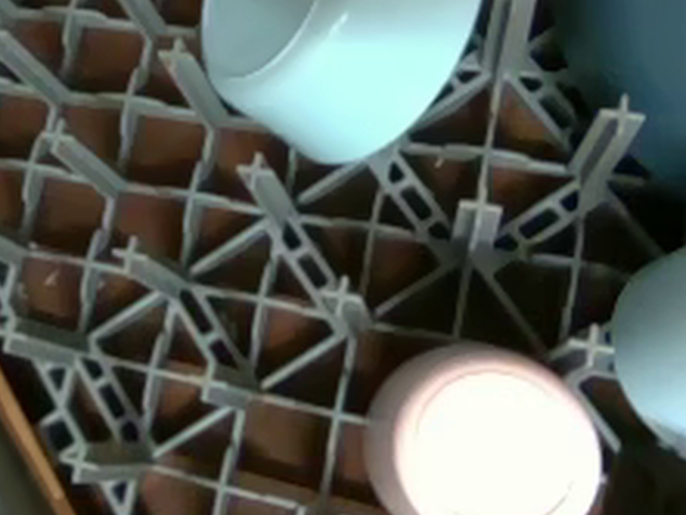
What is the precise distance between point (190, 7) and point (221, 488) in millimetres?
209

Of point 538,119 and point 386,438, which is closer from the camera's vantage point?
point 386,438

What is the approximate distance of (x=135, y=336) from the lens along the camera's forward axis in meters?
0.426

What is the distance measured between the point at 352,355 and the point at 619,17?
15.6 cm

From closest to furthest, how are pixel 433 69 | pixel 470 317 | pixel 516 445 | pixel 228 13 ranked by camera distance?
1. pixel 516 445
2. pixel 433 69
3. pixel 228 13
4. pixel 470 317

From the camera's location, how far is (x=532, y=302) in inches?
16.32

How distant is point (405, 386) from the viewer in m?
0.327

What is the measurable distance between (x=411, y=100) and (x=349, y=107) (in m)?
0.020

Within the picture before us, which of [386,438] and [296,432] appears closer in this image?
[386,438]

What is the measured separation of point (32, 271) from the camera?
1.434 feet

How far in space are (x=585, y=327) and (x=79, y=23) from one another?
0.248 meters

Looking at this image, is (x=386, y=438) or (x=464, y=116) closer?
(x=386, y=438)

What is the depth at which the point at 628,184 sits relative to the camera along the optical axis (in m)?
0.415

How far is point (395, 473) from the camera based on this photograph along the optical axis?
1.046 feet

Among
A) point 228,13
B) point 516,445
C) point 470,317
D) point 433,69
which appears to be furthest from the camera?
point 470,317

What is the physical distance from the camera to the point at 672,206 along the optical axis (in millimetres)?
415

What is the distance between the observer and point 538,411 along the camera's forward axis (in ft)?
1.043

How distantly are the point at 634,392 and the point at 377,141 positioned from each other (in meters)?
0.116

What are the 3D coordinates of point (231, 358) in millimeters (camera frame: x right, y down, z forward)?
(-47, 41, 422)

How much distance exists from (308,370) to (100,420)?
9.0cm

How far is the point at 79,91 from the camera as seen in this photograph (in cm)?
44.8

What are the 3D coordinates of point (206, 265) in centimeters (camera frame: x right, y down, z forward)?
(-5.8, 0.3, 42.5)

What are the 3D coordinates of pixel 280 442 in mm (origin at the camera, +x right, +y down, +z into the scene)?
(-27, 74, 419)
